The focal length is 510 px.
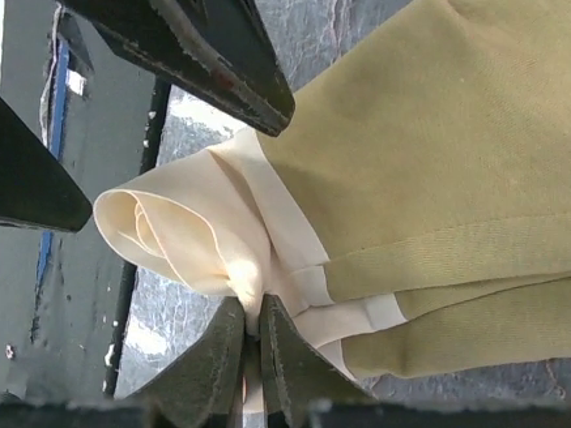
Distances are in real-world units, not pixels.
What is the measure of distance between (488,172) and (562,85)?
2.3 centimetres

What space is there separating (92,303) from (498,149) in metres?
0.195

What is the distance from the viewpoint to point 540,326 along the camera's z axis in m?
0.115

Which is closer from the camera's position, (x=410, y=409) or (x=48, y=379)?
(x=410, y=409)

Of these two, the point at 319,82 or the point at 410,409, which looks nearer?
the point at 410,409

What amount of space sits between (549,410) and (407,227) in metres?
0.097

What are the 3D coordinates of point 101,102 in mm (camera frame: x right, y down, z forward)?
(-78, -47, 215)

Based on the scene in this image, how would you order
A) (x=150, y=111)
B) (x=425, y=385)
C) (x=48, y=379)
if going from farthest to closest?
(x=48, y=379)
(x=150, y=111)
(x=425, y=385)

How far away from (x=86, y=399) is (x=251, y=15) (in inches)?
8.65

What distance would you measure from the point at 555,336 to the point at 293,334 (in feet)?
0.193

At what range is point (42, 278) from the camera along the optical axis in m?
0.260

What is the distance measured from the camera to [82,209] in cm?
15.1

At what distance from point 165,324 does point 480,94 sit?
15.1 centimetres

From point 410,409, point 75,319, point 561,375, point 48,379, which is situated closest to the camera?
point 410,409

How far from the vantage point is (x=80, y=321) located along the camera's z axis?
0.247 m

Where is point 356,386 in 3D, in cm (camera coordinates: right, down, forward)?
(1.1, 2.6, 7.7)

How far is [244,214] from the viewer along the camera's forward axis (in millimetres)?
139

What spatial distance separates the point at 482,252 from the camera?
0.117 meters

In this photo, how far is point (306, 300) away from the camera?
0.145m

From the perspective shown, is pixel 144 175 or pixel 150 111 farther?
pixel 150 111

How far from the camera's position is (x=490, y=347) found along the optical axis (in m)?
0.122

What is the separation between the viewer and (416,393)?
0.147m

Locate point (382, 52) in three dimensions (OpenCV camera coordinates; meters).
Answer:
(0.024, -0.040, 0.128)
